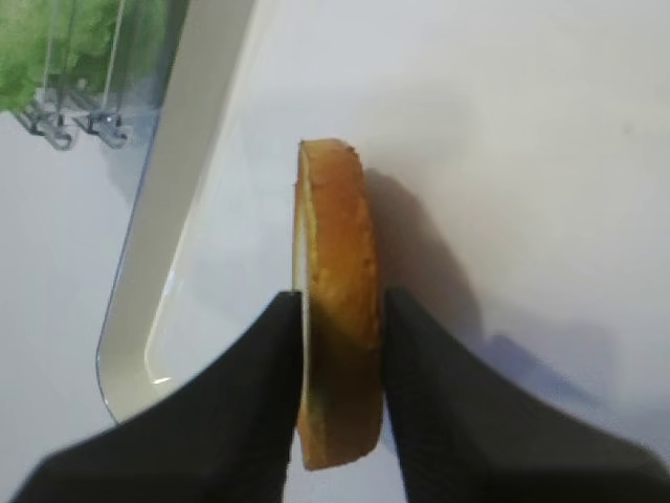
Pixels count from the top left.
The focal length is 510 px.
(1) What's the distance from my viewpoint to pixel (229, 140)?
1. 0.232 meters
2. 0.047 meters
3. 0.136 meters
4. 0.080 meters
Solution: 1
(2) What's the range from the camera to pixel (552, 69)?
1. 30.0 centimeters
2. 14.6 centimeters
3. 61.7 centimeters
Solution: 2
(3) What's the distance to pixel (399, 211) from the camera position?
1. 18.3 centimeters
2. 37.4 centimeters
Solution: 1
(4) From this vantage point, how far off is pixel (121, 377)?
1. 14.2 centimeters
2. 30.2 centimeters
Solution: 2
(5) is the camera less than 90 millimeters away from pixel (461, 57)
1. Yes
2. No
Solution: 2
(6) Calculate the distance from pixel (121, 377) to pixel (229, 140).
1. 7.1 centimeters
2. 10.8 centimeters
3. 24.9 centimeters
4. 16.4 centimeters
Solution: 4
